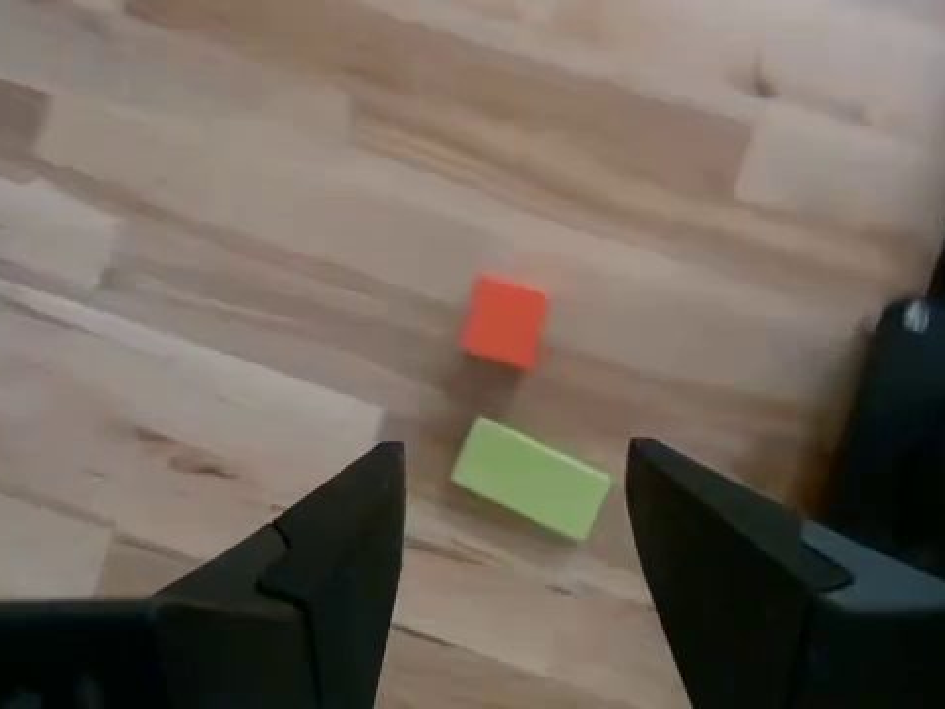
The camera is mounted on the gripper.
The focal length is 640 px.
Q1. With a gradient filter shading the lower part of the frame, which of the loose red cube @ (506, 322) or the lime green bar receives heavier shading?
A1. The lime green bar.

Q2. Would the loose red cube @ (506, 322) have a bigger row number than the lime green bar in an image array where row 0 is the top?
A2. No.

